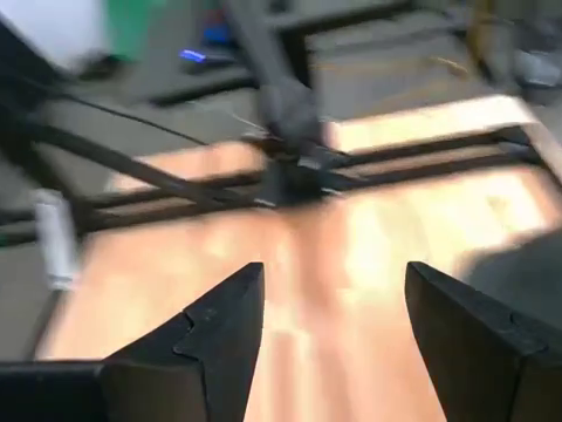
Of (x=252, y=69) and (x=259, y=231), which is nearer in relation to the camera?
(x=252, y=69)

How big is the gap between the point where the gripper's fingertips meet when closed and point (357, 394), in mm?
342

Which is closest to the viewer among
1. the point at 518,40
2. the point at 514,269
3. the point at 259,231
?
the point at 514,269

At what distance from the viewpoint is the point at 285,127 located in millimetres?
515

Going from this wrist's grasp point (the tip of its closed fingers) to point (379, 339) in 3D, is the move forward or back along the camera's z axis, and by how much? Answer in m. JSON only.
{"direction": "forward", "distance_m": 0.321}

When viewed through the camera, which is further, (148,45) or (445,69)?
(445,69)

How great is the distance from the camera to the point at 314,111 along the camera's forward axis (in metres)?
0.543

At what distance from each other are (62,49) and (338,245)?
3503 mm

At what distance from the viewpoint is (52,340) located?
0.529 m

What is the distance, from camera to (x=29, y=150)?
0.537m

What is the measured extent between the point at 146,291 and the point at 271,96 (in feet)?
1.059

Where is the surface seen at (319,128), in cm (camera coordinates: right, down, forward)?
(6.7, -14.4, 65.6)

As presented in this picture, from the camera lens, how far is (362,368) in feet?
1.351

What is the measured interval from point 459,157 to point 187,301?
458 mm

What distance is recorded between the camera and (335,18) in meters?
0.769

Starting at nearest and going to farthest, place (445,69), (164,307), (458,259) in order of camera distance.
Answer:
(458,259), (164,307), (445,69)

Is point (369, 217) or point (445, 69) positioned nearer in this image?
point (369, 217)

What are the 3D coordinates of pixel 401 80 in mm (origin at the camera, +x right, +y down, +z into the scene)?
(738, -801, 2273)

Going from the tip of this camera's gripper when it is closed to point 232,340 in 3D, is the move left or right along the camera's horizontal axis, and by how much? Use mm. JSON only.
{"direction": "left", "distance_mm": 27}

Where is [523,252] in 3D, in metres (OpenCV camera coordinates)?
(0.177, 0.030, 0.263)

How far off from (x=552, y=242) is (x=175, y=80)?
0.793m

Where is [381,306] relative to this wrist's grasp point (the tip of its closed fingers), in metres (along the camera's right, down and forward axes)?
(0.105, 0.098, 0.347)

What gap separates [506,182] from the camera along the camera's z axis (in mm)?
536

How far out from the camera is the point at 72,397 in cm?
3.6

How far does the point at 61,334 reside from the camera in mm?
532

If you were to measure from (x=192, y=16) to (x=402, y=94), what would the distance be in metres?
1.461

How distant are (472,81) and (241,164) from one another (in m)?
1.956
